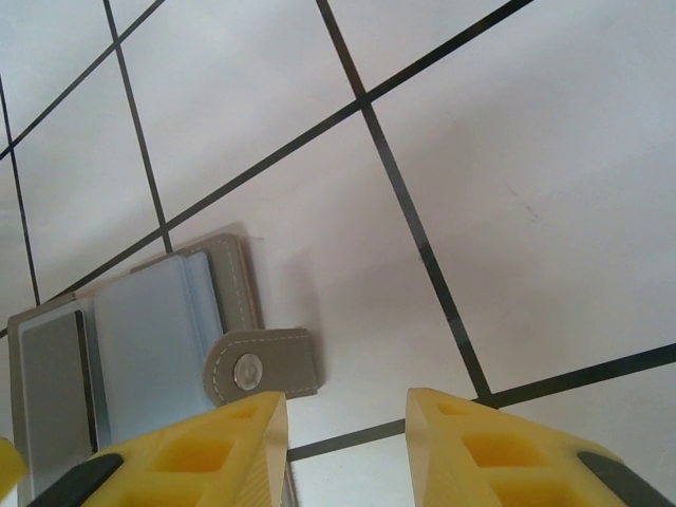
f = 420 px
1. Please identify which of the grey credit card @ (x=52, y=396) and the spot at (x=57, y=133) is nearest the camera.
grey credit card @ (x=52, y=396)
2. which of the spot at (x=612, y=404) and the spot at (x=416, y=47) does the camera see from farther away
spot at (x=416, y=47)
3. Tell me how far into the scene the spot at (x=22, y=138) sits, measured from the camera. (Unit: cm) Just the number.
23.3
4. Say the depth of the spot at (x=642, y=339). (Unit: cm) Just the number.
9.9
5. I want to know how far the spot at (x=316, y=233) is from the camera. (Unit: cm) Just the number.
14.2
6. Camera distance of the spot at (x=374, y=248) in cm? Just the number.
13.2
